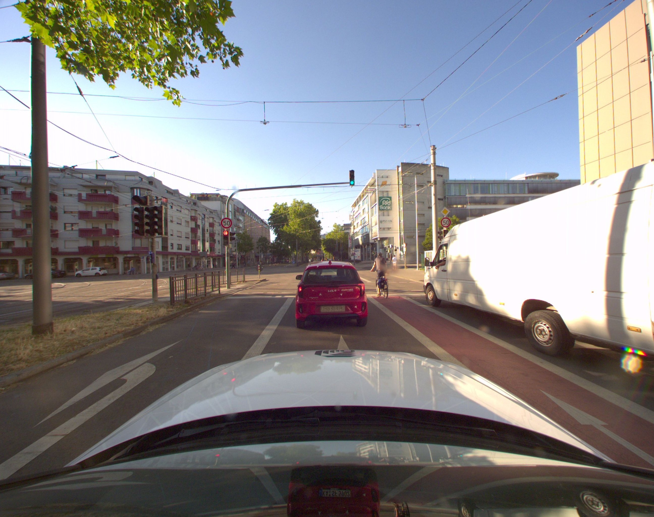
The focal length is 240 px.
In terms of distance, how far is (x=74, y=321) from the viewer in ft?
18.7

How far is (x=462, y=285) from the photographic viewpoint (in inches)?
239

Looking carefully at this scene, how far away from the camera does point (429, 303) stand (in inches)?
316

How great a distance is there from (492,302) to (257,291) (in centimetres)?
987

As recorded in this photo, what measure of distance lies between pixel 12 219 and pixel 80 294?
43.9 meters

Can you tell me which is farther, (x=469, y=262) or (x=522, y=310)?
(x=469, y=262)

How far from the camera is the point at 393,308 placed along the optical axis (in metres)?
7.38

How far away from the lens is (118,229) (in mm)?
40807

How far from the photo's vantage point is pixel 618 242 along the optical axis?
115 inches

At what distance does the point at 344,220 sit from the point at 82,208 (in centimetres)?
4386

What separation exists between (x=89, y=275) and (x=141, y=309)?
43.8m

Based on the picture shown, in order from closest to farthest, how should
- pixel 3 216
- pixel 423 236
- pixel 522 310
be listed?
pixel 522 310 → pixel 3 216 → pixel 423 236

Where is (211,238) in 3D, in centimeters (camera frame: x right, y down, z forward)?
(-3501, -517, 7104)

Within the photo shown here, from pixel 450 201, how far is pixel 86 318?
232 ft

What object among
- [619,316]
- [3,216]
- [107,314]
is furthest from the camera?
[3,216]

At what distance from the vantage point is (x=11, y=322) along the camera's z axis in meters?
7.15

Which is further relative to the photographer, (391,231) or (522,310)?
(391,231)

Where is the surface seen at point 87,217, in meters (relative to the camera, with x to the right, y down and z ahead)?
(-38.31, -6.12, 38.47)

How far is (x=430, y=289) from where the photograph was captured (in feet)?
26.2

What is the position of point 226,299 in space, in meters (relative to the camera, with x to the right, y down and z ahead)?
(-4.11, 1.63, 9.61)

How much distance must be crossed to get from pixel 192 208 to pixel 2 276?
3052cm

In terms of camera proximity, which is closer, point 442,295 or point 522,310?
point 522,310

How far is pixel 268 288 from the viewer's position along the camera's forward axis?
12.9 m
